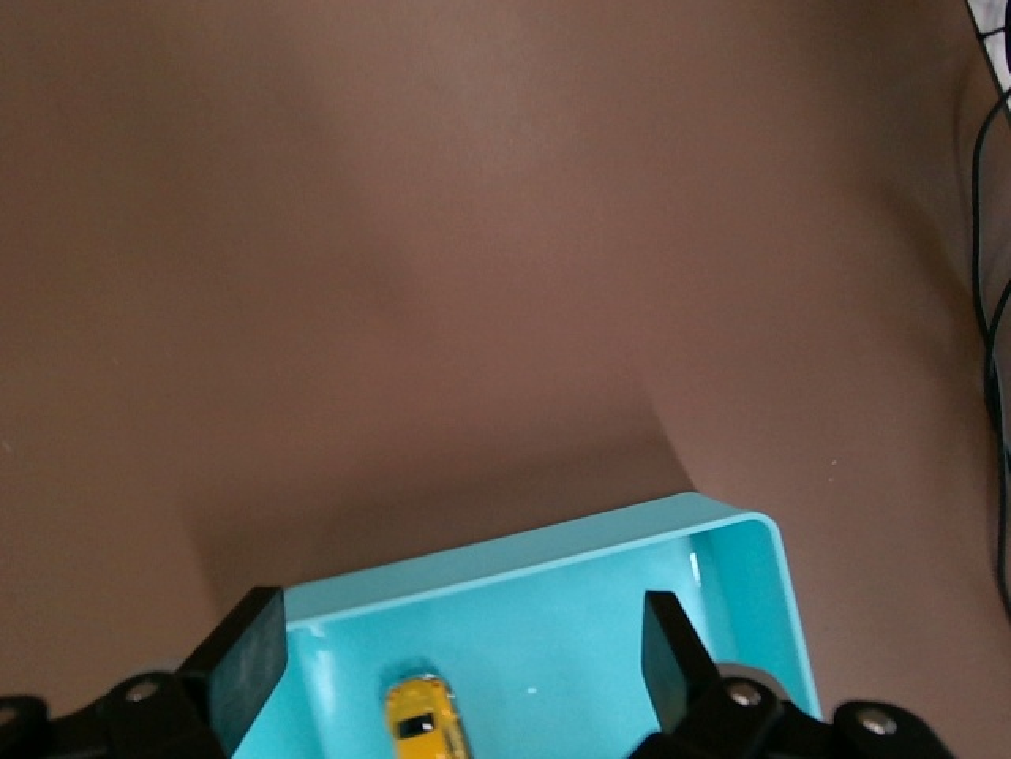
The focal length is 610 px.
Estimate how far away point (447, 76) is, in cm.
41.3
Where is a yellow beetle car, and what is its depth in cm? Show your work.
Pixel: (422, 720)
Opposite edges: (391, 733), (458, 713)
Apparent size = √((458 - 391)² + (733 - 713)²) = 70 px
True size ≈ 4.5 cm
Distance from the camera = focal length × true size / apparent size = 610 × 4.5 / 70 = 39.2 cm
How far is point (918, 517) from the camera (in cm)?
42.5
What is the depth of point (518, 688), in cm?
43.1
